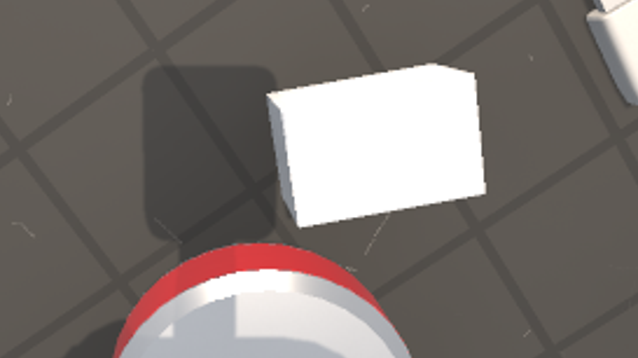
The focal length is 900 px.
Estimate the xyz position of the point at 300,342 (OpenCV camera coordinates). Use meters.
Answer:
(-0.005, 0.041, 0.226)

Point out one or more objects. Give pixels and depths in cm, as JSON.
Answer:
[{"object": "block", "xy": [377, 143], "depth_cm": 21.7}, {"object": "plug", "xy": [629, 33], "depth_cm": 24.6}]

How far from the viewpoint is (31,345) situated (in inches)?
9.88

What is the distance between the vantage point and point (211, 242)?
253 millimetres

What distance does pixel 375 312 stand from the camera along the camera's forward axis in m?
0.231

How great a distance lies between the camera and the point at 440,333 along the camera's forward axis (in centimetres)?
26.9

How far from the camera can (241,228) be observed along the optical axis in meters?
0.254

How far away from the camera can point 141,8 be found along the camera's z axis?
9.39 inches

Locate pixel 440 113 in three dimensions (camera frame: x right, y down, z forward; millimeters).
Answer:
(28, -15, 218)

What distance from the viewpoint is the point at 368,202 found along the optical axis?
21.9 centimetres

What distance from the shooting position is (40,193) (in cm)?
24.3
